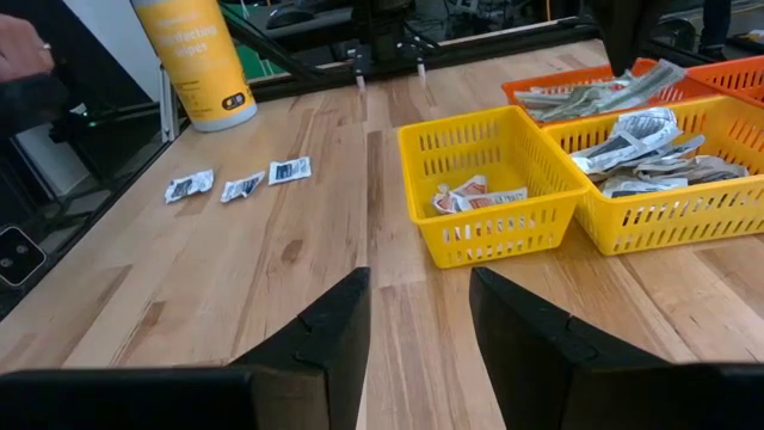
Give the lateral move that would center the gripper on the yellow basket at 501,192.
0.087 m to the right
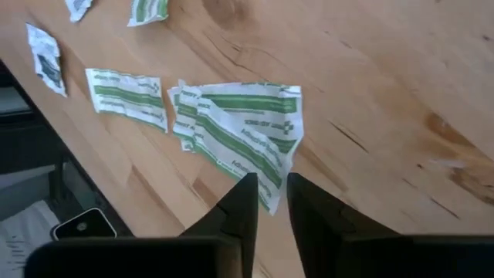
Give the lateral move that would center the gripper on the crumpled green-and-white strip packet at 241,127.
0.016 m to the left
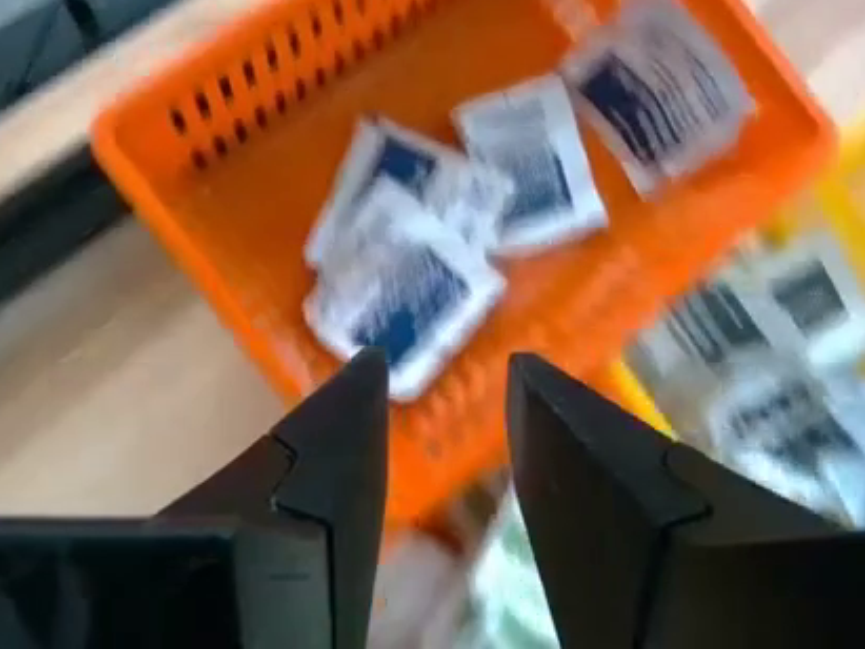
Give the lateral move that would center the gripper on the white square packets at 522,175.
0.031 m to the right
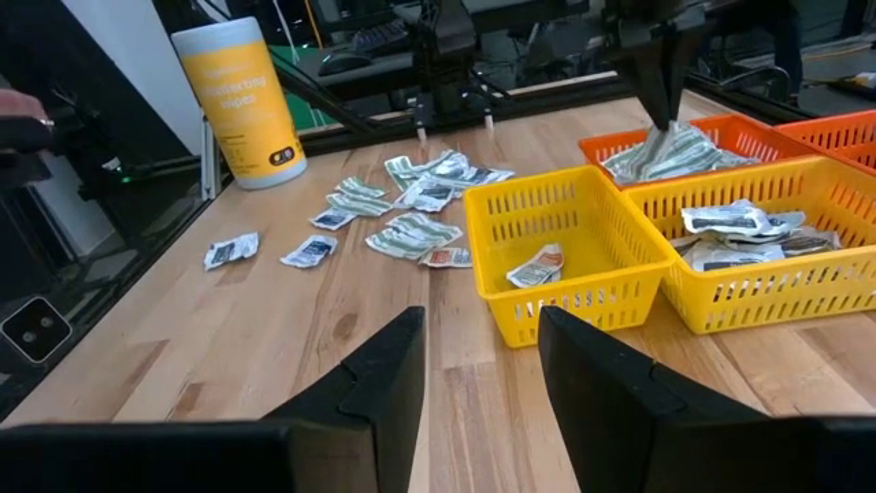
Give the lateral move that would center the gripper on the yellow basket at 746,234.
0.177 m to the right
